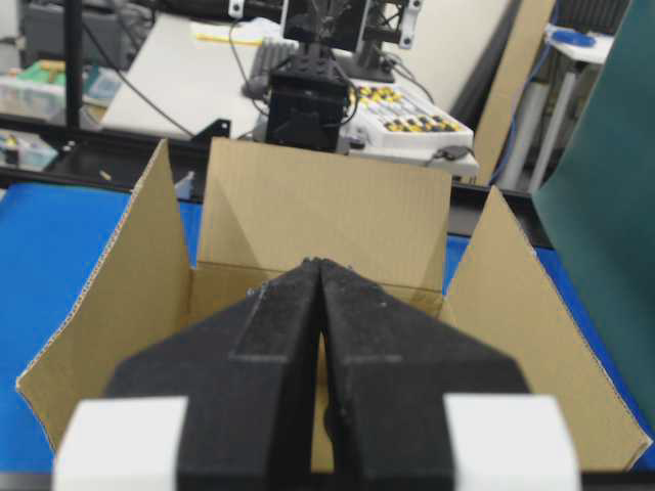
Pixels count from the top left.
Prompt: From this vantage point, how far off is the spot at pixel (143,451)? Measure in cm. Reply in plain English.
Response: The camera is separated from the spot at pixel (143,451) by 7.8cm.

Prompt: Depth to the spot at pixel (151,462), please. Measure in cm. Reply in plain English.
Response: The spot at pixel (151,462) lies at roughly 7.8cm from the camera.

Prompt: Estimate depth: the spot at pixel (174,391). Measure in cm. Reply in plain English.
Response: Relative to the camera, the spot at pixel (174,391) sits at a depth of 8.8cm.

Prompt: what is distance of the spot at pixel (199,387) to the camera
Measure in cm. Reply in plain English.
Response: The image puts the spot at pixel (199,387) at a depth of 8.9cm.

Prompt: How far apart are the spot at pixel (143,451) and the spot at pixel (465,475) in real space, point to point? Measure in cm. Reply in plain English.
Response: Measured point to point, the spot at pixel (143,451) and the spot at pixel (465,475) are 3.8cm apart.

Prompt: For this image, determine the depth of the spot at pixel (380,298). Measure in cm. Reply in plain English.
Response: By my estimate, the spot at pixel (380,298) is 12.8cm from the camera.

